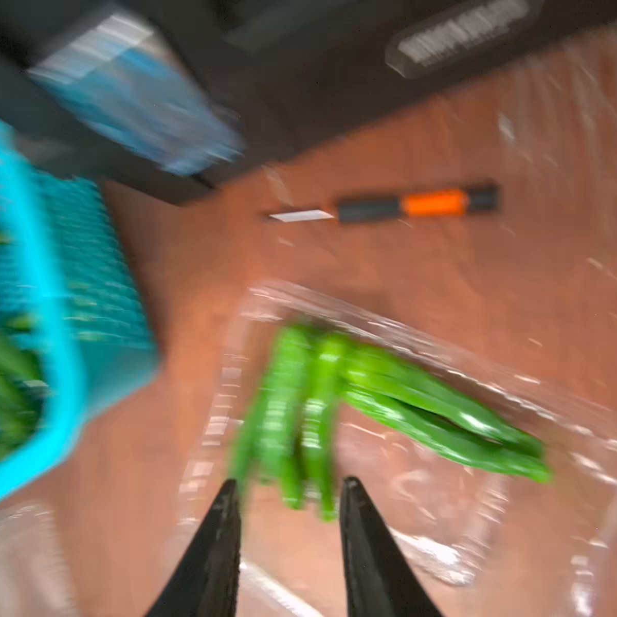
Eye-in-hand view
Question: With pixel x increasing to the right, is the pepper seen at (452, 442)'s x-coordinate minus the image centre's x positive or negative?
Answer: positive

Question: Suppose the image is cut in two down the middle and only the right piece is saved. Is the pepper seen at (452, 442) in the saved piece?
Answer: yes

